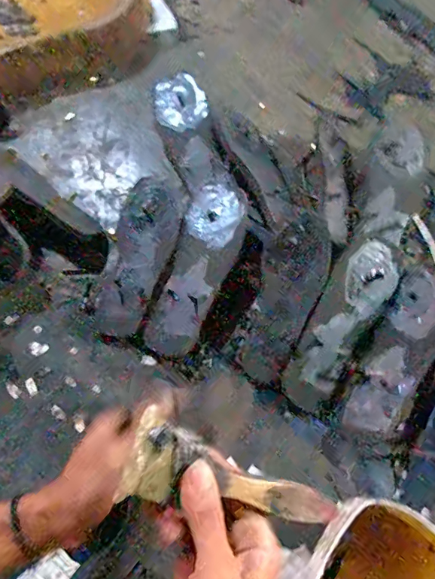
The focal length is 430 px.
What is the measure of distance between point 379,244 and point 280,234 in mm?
143

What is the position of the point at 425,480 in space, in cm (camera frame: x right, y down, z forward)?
(25.0, 22.9, 51.9)

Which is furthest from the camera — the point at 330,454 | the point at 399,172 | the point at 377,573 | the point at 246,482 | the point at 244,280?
the point at 399,172

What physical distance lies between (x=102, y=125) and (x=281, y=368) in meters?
0.518

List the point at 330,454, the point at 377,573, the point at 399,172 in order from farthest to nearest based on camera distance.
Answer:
the point at 399,172, the point at 330,454, the point at 377,573

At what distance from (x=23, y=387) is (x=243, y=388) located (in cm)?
28.5

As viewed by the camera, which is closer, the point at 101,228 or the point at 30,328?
the point at 30,328

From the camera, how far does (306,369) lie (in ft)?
1.857

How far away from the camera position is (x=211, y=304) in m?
0.596

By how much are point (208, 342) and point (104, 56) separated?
22.83 inches

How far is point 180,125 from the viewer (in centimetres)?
70.0

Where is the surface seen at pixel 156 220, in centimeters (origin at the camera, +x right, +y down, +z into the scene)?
(-8.8, -9.9, 62.1)

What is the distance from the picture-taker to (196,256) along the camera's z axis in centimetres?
61.0

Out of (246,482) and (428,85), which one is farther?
(428,85)

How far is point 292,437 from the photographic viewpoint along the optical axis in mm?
554

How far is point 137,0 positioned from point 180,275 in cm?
61.1

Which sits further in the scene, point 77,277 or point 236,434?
point 77,277

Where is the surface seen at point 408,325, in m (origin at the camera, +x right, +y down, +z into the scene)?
(0.254, 0.048, 0.577)

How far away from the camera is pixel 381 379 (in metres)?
0.559

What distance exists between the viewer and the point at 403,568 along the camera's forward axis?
438 millimetres

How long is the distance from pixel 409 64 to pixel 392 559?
819 mm

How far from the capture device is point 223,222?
24.40 inches

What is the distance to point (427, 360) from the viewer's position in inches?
21.88
